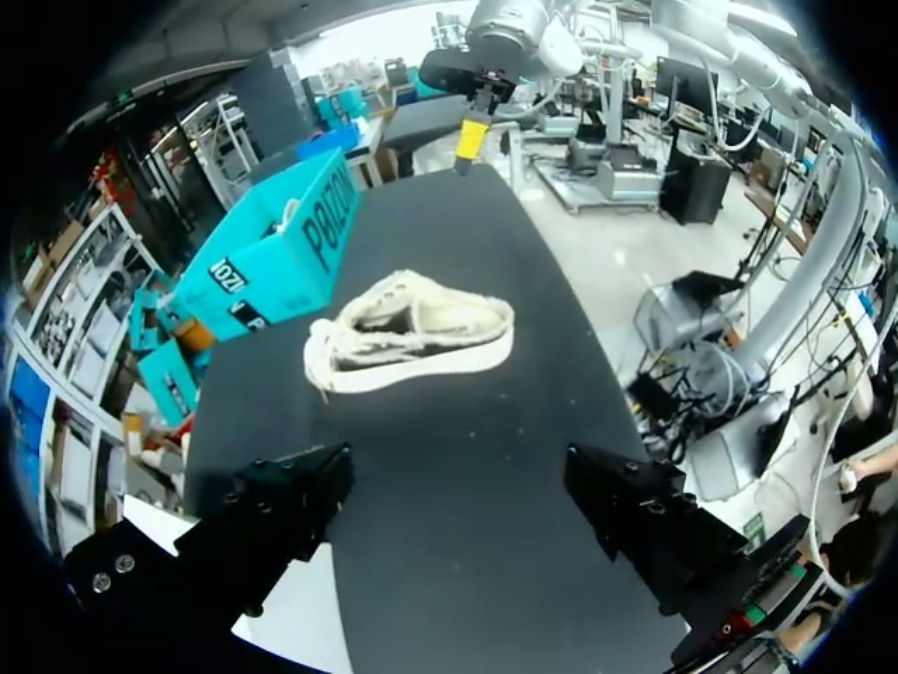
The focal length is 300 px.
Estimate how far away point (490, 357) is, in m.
0.335
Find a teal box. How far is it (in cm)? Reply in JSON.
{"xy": [260, 273], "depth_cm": 36.7}
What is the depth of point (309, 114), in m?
1.159
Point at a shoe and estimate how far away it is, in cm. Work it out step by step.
Location: (428, 315)
Edges: (396, 273), (415, 375)
Span in the image = sqrt((415 - 396)**2 + (375 - 273)**2) = 104 px
Physical span ~ 12.0 cm
Distance from the camera = focal length * physical span / span in the image = 300 * 12.0 / 104 = 34.6 cm
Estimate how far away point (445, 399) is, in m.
0.334
